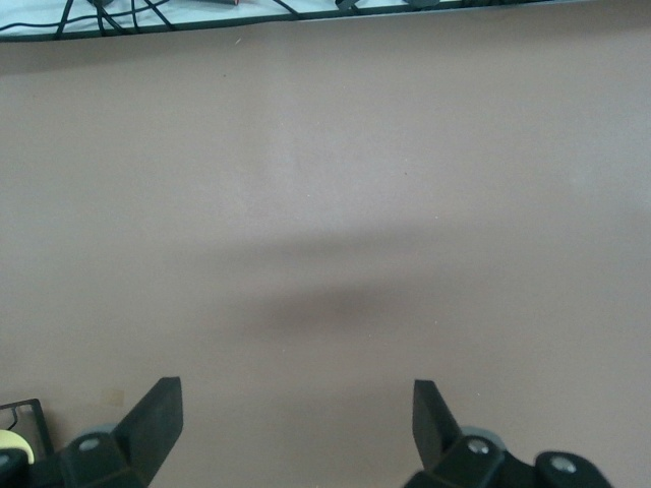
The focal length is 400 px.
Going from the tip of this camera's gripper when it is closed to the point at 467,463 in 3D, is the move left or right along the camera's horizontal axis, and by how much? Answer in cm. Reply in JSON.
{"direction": "right", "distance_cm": 4.6}

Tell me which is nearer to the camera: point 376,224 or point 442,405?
point 442,405

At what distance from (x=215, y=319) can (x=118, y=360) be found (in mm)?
140

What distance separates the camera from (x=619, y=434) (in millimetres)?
541

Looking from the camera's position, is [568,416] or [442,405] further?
[568,416]

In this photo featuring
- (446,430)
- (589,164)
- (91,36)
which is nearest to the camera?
(446,430)

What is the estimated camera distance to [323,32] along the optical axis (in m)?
0.484

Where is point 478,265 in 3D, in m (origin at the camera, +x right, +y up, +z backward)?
(0.198, -0.027, -0.516)

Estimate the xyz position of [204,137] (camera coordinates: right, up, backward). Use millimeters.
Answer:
(-154, 135, -492)

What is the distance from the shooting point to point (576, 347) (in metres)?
0.529

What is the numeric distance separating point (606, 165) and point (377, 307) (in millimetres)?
351

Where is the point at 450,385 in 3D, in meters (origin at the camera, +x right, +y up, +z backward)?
(0.165, -0.190, -0.529)

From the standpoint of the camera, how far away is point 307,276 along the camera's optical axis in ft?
1.677

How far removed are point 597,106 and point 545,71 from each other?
0.082m

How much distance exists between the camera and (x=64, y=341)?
51.1 centimetres

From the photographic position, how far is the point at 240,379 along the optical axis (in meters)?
0.521

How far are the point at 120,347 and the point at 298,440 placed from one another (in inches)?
10.54

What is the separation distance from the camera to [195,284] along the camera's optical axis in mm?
509

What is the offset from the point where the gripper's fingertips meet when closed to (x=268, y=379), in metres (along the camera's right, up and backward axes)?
(-0.069, -0.119, -0.359)

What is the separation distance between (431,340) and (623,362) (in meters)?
0.267

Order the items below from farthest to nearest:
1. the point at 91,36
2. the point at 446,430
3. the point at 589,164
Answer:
1. the point at 589,164
2. the point at 91,36
3. the point at 446,430

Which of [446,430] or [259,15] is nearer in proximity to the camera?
[446,430]

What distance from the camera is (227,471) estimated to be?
1.748 feet

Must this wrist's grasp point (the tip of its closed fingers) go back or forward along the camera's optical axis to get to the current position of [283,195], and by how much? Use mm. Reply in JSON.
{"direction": "forward", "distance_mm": 337}

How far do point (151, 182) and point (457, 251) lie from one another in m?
0.402

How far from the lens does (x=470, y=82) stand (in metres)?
0.494

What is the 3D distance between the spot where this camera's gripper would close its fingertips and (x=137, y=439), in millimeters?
67
